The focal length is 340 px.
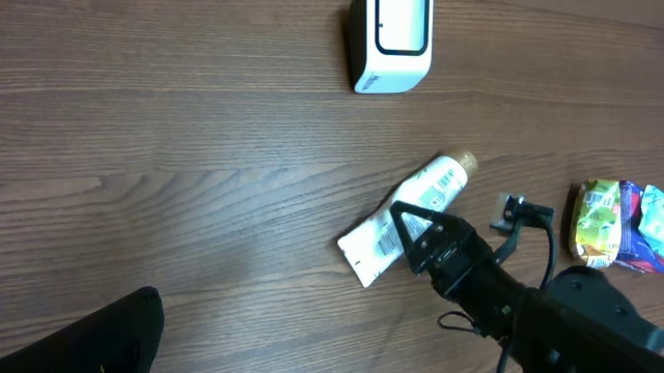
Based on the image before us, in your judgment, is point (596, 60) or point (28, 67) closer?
point (28, 67)

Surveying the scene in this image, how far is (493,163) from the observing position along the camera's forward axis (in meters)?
0.504

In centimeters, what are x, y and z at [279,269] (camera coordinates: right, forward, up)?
(-6.0, 37.2, -9.1)

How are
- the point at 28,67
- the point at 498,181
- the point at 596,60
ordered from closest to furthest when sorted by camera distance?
the point at 28,67
the point at 498,181
the point at 596,60

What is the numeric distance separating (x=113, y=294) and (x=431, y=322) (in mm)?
361

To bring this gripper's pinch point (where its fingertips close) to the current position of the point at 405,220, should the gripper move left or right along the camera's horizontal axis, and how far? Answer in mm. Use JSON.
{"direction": "right", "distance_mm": 81}

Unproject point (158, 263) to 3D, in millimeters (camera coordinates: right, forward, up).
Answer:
(-174, 331, -75)

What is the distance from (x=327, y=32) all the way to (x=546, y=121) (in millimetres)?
394

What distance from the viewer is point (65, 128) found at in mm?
317

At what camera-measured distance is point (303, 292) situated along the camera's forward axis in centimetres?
37.9

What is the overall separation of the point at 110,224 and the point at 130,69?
158 millimetres

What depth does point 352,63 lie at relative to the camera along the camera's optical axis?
421 millimetres

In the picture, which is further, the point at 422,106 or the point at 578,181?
the point at 578,181

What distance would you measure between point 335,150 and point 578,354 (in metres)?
0.358

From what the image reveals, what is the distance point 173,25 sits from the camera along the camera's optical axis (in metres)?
0.363

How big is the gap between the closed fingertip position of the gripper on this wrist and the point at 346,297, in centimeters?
31.6

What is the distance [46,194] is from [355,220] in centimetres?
31.1

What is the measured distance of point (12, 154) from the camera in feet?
0.984

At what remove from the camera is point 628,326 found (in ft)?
0.719

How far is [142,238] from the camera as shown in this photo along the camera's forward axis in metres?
0.328

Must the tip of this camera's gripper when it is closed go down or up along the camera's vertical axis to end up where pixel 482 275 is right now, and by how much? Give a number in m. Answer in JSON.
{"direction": "down", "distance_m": 0.047}

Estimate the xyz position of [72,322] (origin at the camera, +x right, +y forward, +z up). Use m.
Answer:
(-0.237, 0.300, -0.122)

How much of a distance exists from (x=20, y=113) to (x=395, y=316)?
44.3 centimetres

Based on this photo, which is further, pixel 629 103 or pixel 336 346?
pixel 629 103

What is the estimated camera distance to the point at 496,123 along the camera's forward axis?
0.516m

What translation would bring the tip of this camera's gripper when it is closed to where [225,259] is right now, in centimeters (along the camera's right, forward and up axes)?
(-11.3, 25.8, -4.2)

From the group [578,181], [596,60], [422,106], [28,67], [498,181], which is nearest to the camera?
[28,67]
